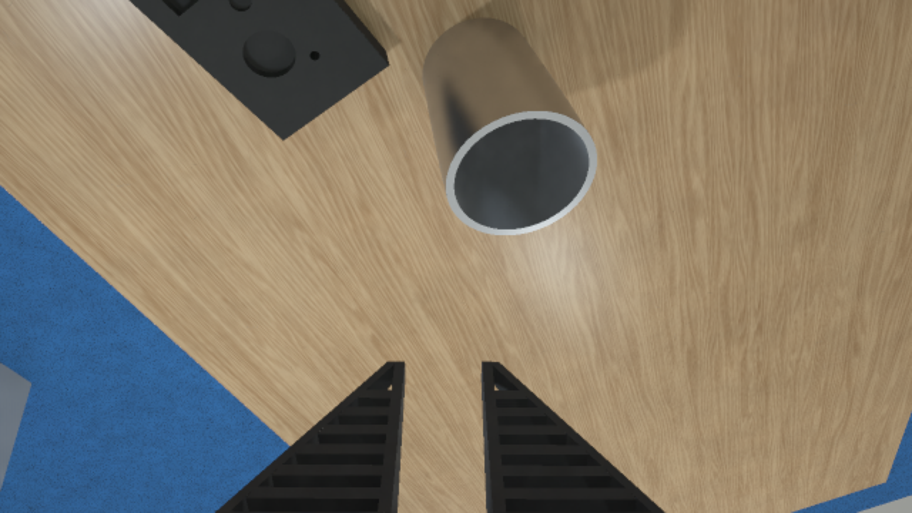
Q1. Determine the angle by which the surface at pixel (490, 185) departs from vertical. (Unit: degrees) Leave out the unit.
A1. 2

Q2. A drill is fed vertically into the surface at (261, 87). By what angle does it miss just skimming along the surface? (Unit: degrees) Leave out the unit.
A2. 90

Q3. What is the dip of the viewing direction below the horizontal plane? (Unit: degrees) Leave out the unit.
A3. 44

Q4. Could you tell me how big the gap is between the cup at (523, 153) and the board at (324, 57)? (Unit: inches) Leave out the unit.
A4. 1.0

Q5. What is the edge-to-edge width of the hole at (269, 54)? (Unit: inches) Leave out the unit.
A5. 1.3

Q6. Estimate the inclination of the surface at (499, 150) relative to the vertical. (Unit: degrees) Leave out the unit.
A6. 3

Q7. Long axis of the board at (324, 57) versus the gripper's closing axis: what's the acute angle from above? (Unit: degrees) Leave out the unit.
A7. 56

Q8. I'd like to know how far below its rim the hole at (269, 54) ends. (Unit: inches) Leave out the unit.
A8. 0.3

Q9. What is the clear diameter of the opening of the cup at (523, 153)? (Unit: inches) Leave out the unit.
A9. 3.2

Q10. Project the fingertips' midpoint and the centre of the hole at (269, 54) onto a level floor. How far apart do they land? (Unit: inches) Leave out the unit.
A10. 4.2

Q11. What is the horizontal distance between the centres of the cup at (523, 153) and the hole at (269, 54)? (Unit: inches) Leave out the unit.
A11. 5.6

